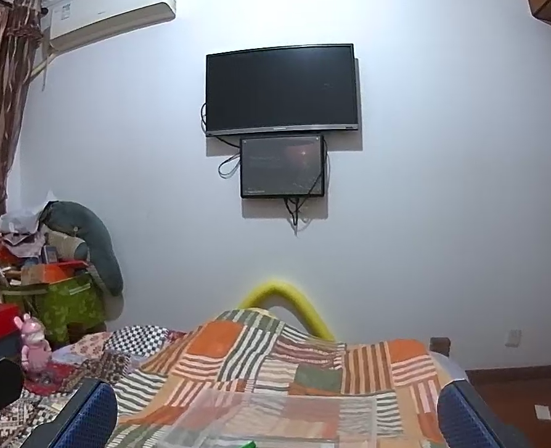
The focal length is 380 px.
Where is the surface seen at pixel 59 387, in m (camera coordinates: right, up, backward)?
(-0.668, -0.477, -0.950)

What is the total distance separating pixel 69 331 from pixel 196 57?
1447mm

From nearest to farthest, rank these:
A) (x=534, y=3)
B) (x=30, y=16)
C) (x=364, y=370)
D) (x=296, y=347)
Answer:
(x=364, y=370)
(x=296, y=347)
(x=534, y=3)
(x=30, y=16)

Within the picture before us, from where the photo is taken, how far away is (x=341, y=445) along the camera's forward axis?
0.46m

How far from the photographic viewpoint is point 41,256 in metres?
1.67

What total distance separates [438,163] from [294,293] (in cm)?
93.1

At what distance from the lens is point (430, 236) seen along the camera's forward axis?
1.70m

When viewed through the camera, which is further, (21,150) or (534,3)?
(21,150)

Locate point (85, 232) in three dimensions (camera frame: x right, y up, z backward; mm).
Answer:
(-988, -21, -1820)

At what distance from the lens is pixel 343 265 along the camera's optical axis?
69.71 inches

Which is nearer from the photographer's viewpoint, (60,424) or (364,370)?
(60,424)

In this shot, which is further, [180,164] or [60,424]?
[180,164]

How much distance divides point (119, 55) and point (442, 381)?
7.125 ft

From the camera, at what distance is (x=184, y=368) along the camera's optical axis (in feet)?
2.83

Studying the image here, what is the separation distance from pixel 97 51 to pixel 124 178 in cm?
83.5

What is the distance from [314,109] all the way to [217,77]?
496 mm

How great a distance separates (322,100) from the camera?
1.68 m

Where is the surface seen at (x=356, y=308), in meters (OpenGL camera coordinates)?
(0.391, -0.399, -1.770)

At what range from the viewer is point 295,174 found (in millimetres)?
1711

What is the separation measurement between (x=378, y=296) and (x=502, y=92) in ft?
4.02

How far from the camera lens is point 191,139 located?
1857mm

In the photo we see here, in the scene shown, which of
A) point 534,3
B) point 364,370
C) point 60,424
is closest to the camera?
point 60,424

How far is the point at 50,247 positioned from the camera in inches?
69.09
